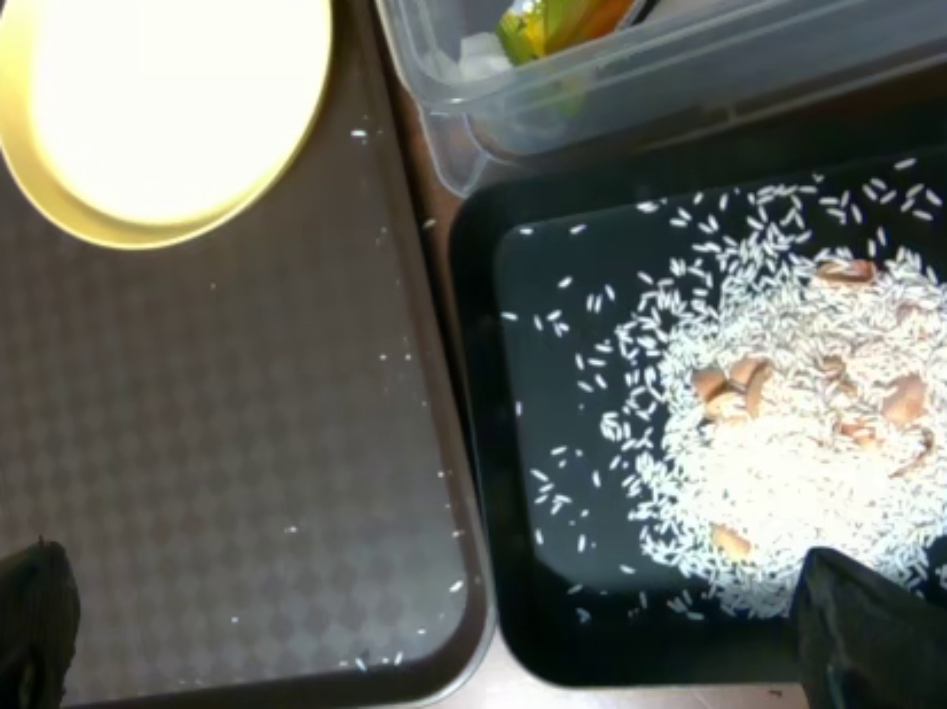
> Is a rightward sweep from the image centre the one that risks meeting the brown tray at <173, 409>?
no
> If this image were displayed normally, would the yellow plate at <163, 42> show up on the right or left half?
left
